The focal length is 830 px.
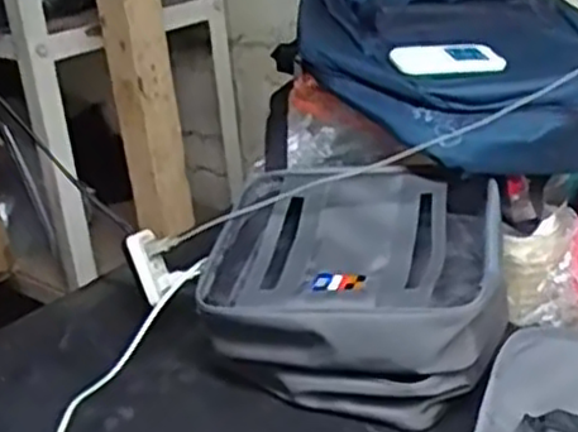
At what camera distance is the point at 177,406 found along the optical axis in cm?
82.8

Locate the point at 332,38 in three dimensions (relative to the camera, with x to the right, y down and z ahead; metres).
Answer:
(0.049, -0.203, 0.952)

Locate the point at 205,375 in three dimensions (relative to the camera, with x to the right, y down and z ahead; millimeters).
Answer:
(-85, 164, 860)

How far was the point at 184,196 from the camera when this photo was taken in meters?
1.330

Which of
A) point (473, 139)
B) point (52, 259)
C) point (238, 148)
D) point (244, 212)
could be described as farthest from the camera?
point (238, 148)

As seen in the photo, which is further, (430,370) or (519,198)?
(519,198)

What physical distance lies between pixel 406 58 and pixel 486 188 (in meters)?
0.174

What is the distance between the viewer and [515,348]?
28.01 inches

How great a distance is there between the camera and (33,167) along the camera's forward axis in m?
1.687

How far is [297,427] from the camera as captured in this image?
30.39 inches

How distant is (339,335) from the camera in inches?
28.84

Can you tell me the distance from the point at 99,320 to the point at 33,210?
944 mm

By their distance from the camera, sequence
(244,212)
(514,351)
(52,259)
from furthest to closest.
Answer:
(52,259) → (244,212) → (514,351)

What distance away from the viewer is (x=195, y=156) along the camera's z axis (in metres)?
1.868

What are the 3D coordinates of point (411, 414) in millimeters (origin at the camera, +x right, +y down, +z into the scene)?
(111, 180, 746)

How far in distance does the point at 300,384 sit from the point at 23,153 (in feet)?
3.520

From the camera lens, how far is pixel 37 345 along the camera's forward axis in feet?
2.986

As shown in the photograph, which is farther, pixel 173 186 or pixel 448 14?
pixel 173 186

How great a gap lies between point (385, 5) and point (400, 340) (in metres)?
0.411

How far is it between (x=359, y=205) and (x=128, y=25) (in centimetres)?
52.1

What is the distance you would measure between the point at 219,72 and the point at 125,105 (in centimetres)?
40.3

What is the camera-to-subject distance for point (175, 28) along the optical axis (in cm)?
156.0
